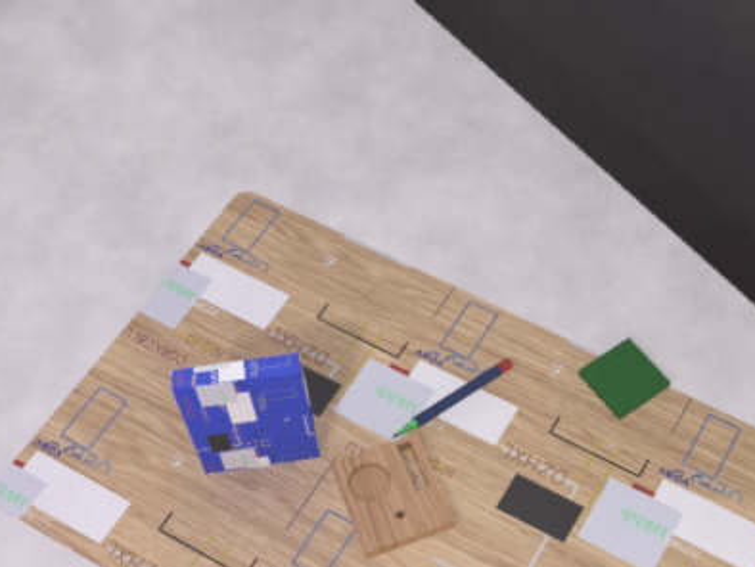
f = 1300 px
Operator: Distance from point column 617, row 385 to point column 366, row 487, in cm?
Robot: 22
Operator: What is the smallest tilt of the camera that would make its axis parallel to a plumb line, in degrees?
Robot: 35
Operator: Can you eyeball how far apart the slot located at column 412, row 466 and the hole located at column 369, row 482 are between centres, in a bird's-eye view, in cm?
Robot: 4
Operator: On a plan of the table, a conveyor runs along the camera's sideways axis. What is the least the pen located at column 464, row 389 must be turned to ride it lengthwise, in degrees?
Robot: 34
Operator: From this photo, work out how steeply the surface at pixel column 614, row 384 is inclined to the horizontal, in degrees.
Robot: 0
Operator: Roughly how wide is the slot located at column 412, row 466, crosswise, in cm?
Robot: 1
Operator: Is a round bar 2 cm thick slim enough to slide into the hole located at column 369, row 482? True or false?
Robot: True
